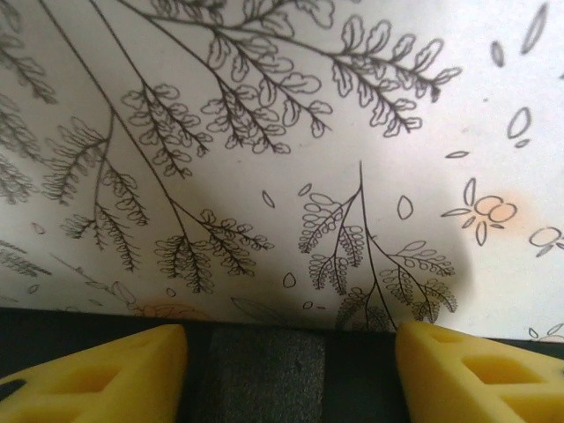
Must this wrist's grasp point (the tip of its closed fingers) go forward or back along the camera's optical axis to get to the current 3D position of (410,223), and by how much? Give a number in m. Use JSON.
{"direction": "back", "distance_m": 0.022}

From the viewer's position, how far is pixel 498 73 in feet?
0.16

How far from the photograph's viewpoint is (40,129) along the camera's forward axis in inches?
2.48

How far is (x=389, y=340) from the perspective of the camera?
0.10 metres

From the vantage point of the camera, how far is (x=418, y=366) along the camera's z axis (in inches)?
3.13

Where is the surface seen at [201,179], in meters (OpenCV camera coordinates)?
(-0.017, -0.006, 0.068)

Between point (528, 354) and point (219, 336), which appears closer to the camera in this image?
point (528, 354)

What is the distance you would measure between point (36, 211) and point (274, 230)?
0.06m

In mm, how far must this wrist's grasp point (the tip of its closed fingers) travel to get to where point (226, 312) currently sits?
24

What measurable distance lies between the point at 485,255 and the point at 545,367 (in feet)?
0.08

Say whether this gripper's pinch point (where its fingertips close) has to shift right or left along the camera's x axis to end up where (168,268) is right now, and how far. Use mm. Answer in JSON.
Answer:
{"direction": "left", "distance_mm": 33}

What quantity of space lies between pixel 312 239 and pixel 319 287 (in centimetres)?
2.0

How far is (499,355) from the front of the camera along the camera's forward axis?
0.231 ft

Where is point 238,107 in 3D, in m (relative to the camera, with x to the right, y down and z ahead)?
(-0.008, -0.017, 0.056)

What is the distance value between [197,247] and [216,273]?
1.1cm

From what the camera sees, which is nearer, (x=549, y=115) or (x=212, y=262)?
(x=549, y=115)

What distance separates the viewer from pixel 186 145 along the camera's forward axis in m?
0.06

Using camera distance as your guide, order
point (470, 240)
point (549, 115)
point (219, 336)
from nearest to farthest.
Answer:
point (549, 115)
point (470, 240)
point (219, 336)

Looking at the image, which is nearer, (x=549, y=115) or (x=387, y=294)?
(x=549, y=115)

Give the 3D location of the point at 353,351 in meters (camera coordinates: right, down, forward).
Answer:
(0.020, 0.040, 0.099)

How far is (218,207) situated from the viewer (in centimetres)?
7.3

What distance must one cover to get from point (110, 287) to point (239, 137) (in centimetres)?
7.2

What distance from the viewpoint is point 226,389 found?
3.34 inches

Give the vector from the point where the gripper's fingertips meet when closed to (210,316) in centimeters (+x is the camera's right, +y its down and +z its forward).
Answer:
(-2.6, -0.1, 1.7)

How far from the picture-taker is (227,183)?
0.223ft

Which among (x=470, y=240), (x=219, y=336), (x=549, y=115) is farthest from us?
(x=219, y=336)
